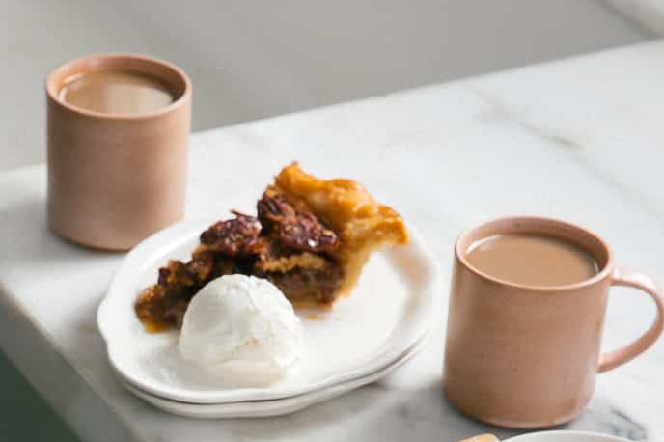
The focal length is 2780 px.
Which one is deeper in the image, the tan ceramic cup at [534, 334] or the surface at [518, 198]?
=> surface at [518, 198]
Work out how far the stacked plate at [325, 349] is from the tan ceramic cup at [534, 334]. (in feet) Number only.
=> 0.4
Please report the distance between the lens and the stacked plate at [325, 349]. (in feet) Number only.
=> 4.3
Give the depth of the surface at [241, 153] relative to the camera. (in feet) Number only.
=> 4.9
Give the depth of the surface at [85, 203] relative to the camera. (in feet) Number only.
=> 4.5
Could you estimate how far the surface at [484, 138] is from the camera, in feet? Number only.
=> 4.9
